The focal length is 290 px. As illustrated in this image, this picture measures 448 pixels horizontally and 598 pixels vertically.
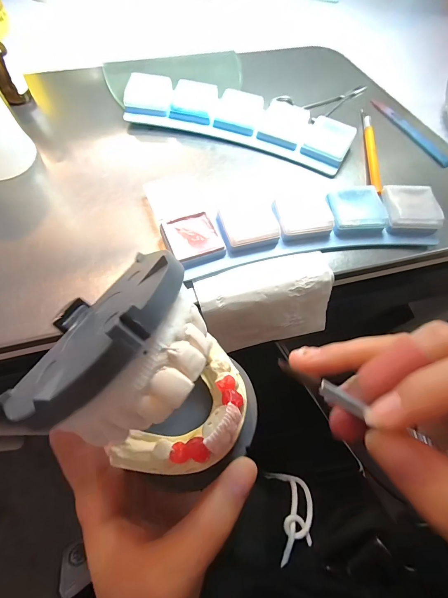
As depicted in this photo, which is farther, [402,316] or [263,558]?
[402,316]

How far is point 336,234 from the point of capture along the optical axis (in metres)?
0.241

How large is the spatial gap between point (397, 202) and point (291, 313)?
12.8 centimetres

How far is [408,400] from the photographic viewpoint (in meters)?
0.088

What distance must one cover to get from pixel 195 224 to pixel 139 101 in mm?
159

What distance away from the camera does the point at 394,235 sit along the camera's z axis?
244mm

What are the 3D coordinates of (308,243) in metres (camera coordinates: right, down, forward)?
(0.070, -0.046, 0.236)

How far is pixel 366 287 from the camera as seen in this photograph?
868 millimetres

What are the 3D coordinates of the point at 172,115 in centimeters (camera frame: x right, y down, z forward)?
(-5.2, -18.5, 29.0)

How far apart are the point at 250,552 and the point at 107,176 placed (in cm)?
37.8

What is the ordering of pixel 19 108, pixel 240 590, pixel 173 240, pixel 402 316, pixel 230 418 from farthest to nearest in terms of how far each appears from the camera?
pixel 402 316 > pixel 19 108 > pixel 240 590 > pixel 173 240 > pixel 230 418

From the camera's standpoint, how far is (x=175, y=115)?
28.9cm

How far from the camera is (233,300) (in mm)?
219

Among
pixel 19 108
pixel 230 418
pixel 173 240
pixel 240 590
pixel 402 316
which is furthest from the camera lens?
pixel 402 316

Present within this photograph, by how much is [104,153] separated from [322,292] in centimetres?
24.0

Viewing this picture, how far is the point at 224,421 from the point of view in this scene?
11.2cm

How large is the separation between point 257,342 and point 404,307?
28.03 inches

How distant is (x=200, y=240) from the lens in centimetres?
22.2

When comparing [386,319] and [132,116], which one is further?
[386,319]

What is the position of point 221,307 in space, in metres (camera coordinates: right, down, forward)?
(-0.002, 0.006, 0.217)

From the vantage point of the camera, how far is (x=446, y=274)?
2.186 ft

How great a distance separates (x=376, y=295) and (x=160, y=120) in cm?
78.3

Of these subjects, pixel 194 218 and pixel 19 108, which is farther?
pixel 19 108
